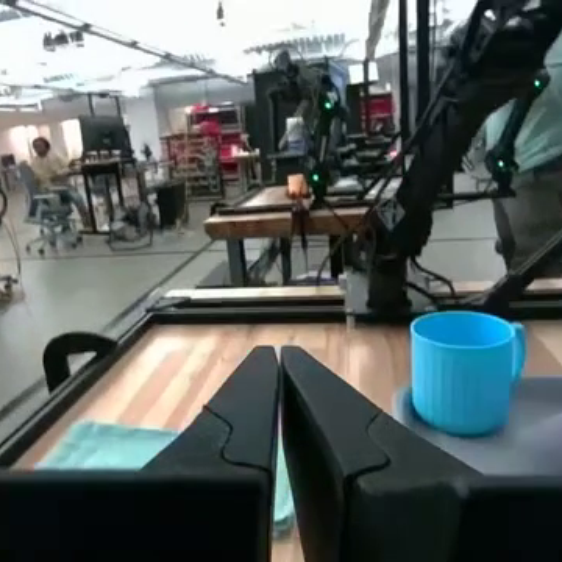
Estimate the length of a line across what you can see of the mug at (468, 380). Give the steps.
Actual size: about 12.3 cm
Edges: (468, 313), (468, 436)
Apparent size = 436 - 313 = 123 px
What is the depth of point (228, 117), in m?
5.43
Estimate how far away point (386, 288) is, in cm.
73.5
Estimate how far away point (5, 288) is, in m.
4.49
